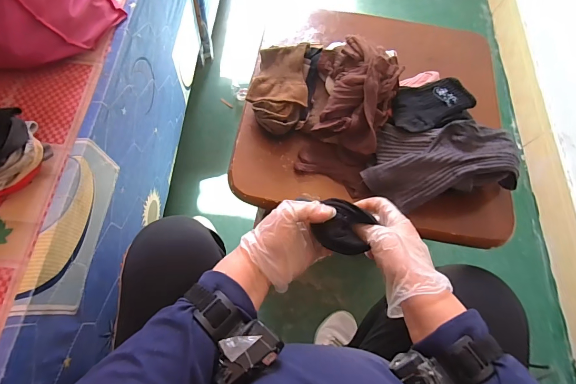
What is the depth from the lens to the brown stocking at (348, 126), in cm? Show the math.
Edge pixels: (367, 41), (330, 178)
Actual span across the line of sight ≈ 23.5 cm
Apparent span = √((367 - 330)² + (178 - 41)²) = 142 px
Focal length ≈ 330 px
Distance = focal length · actual span / apparent span = 330 · 23.5 / 142 = 54.6 cm
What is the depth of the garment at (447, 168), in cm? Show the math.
Edge pixels: (359, 173), (519, 163)
Actual span across the line of sight ≈ 24.2 cm
Apparent span = √((519 - 359)² + (173 - 163)²) = 160 px
Distance = focal length · actual span / apparent span = 330 · 24.2 / 160 = 49.9 cm
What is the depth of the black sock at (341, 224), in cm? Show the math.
Edge pixels: (311, 224), (370, 249)
Actual span across the line of sight ≈ 8.0 cm
Apparent span = √((370 - 311)² + (249 - 224)²) = 64 px
Distance = focal length · actual span / apparent span = 330 · 8.0 / 64 = 41.2 cm
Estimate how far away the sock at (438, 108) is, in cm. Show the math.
Edge pixels: (390, 119), (477, 102)
Actual span across the line of sight ≈ 14.6 cm
Apparent span = √((477 - 390)² + (119 - 102)²) = 89 px
Distance = focal length · actual span / apparent span = 330 · 14.6 / 89 = 54.1 cm
